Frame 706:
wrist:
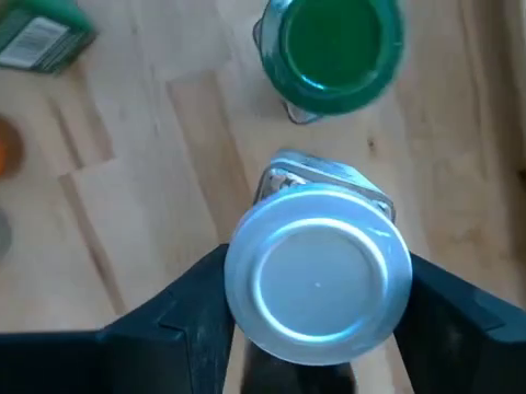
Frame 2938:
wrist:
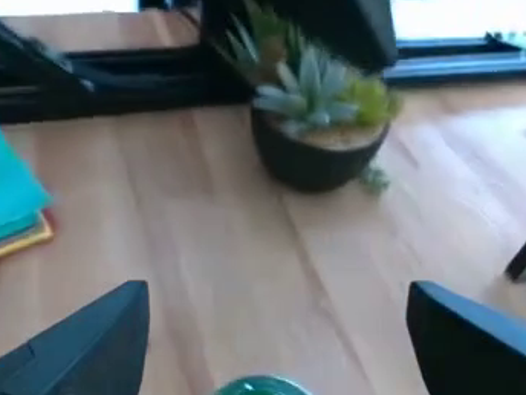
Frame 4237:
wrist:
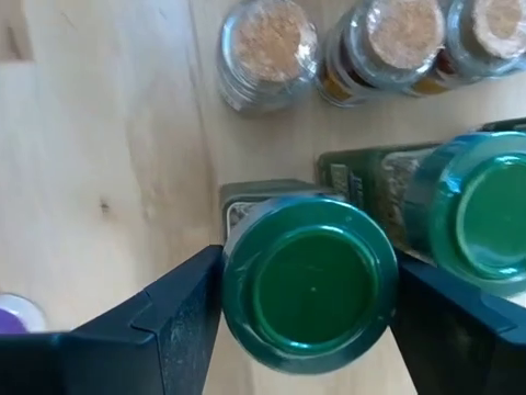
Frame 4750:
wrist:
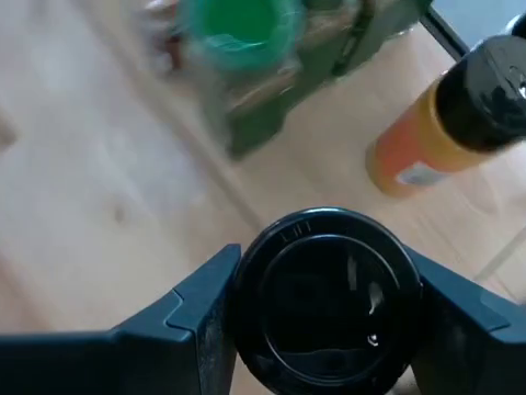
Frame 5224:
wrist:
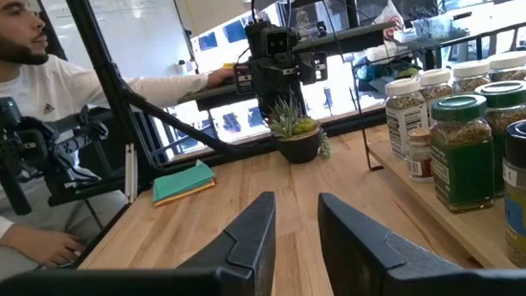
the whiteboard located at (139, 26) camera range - 255.8 centimetres.
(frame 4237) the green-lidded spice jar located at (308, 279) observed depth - 8.4 centimetres.
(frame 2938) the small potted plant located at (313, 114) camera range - 33.5 centimetres.
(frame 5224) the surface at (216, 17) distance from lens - 300.5 centimetres.
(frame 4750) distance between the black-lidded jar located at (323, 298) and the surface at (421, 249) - 18.6 centimetres.
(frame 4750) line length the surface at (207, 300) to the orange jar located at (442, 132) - 14.1 centimetres.
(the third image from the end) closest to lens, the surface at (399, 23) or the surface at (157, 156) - The surface at (399, 23).
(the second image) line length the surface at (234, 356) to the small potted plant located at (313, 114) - 16.4 centimetres.
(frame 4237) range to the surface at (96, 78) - 21.6 centimetres.
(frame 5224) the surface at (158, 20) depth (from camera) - 271.5 centimetres.
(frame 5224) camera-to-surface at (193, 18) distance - 300.0 centimetres.
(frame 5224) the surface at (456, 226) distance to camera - 28.5 centimetres.
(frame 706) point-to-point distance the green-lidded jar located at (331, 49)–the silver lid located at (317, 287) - 7.1 centimetres.
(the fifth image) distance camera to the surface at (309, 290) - 32.0 centimetres.
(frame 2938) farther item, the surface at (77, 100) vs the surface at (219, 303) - The surface at (77, 100).
